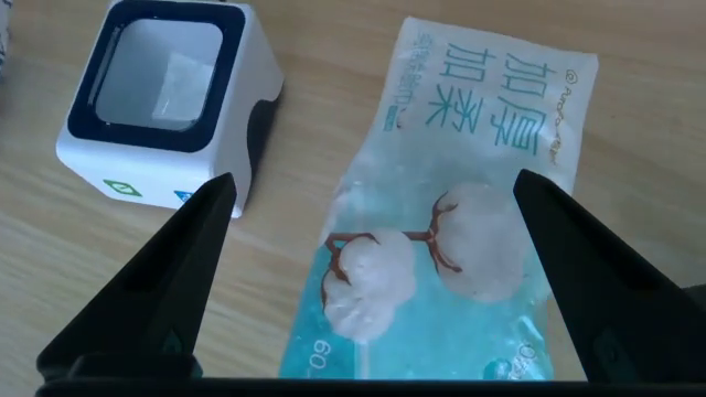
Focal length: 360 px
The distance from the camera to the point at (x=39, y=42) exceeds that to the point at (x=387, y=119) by 10.3 centimetres.
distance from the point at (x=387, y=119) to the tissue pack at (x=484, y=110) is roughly 4.6 centimetres
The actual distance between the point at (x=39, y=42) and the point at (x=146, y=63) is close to 15.0 centimetres.
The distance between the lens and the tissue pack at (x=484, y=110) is 16.9 centimetres.
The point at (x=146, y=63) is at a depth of 20.4 centimetres.
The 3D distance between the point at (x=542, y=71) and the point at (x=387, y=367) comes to 15.6 centimetres.
